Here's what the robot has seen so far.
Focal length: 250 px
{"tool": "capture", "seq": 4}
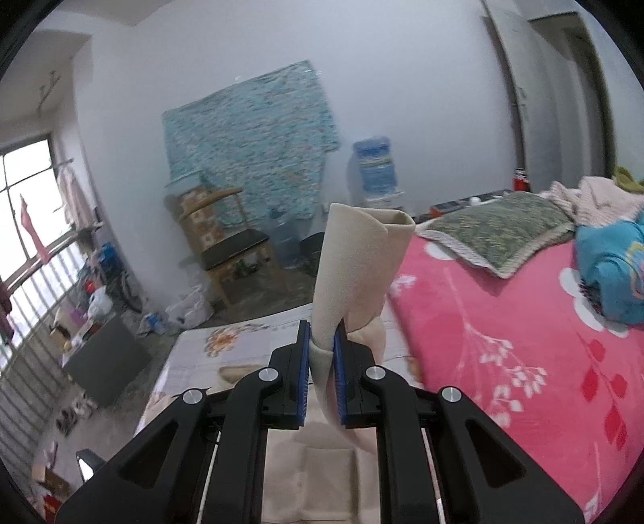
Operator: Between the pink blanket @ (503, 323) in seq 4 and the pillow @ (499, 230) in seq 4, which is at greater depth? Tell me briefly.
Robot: I think the pillow.
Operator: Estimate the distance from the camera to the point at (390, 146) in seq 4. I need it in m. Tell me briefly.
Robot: Approximately 1.62 m.
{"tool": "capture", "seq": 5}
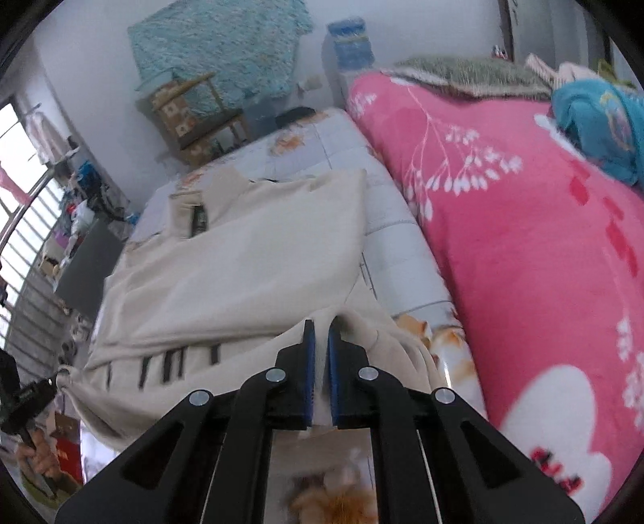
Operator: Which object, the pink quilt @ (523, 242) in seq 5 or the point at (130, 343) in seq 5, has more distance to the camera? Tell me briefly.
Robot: I think the point at (130, 343) in seq 5.
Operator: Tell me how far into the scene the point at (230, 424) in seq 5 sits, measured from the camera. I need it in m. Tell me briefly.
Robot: Somewhere near 0.05 m.
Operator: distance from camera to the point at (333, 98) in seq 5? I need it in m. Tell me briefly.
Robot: It's roughly 1.59 m from the lens.
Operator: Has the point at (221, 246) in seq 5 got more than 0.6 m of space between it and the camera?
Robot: No.
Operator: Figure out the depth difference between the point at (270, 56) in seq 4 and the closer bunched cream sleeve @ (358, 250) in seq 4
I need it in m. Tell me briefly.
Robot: Around 1.20 m, I think.
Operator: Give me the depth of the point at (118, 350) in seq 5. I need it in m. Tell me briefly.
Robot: I'd estimate 0.25 m.
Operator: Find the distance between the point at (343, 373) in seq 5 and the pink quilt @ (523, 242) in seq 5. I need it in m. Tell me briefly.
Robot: About 0.21 m, straight-line.
